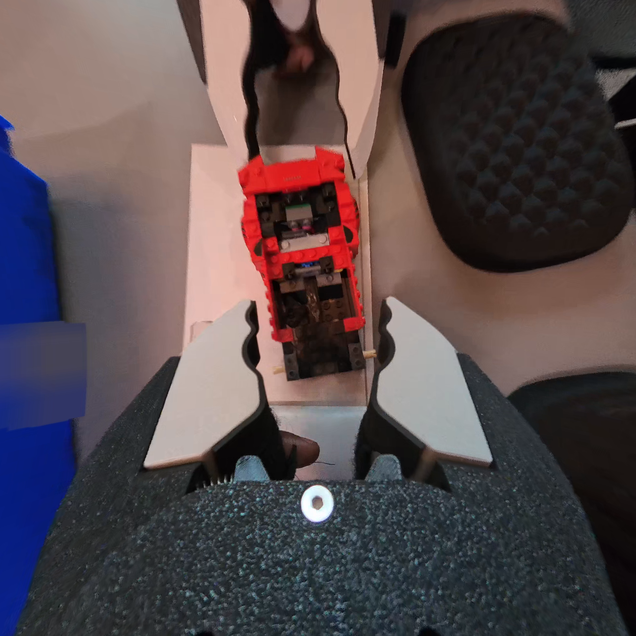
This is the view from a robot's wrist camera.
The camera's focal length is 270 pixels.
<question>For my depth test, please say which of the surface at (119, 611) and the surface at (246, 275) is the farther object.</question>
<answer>the surface at (246, 275)</answer>
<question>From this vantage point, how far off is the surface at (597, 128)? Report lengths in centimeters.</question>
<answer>17.6 centimetres</answer>
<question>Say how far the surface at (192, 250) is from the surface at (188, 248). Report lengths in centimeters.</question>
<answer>0.3 centimetres</answer>
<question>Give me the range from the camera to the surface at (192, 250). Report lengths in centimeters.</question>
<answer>19.0 centimetres</answer>
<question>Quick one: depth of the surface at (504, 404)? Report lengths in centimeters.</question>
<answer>7.2 centimetres</answer>
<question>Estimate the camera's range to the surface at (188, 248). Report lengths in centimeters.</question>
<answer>19.0 centimetres</answer>
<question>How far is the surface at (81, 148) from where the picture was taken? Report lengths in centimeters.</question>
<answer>20.1 centimetres</answer>
